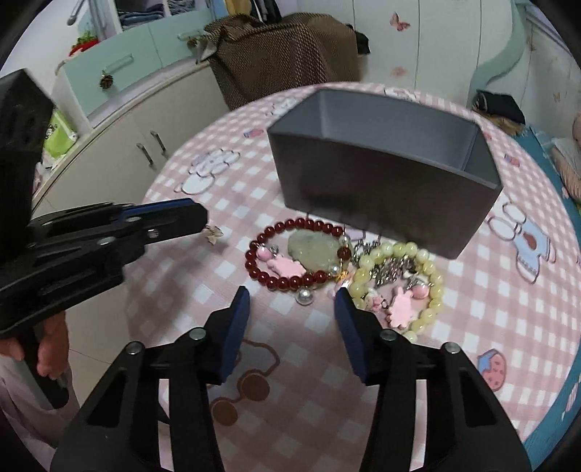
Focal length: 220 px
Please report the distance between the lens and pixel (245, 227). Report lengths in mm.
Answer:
174 mm
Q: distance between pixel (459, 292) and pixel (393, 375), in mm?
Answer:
98 mm
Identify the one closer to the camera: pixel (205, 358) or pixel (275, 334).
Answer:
pixel (205, 358)
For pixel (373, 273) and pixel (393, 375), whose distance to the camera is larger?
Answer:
pixel (373, 273)
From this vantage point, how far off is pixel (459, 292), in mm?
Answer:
113 mm
